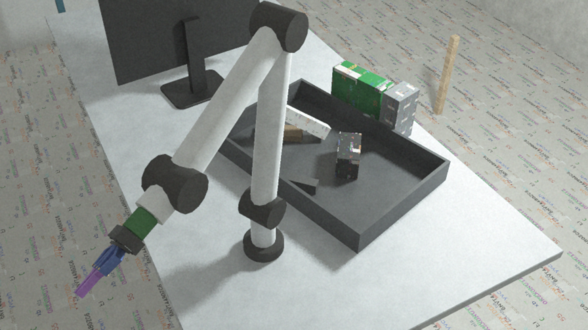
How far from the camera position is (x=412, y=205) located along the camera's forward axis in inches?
60.67

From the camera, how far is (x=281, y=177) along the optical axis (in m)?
1.528

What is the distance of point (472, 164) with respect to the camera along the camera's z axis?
2840 millimetres

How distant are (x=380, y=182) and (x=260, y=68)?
70.6cm

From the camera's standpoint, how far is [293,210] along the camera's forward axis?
1.539 m

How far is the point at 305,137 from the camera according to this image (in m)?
1.778

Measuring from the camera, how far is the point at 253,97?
1.946m

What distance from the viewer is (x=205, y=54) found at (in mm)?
1905

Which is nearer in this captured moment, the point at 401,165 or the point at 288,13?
the point at 288,13

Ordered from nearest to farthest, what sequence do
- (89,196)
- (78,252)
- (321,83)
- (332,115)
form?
(332,115)
(321,83)
(78,252)
(89,196)

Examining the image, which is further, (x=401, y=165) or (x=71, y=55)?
(x=71, y=55)

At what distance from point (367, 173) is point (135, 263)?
1.181 m

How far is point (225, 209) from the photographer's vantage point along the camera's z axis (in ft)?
5.045

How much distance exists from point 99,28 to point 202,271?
4.482ft

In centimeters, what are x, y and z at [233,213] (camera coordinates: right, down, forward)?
(-16.6, 13.4, 152.7)

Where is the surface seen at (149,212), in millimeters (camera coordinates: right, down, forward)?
(-246, 81, 948)

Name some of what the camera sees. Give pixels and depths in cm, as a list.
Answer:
- box [399,107]: 165.0 cm
- monitor [174,41]: 180.7 cm

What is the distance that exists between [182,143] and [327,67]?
3.939ft
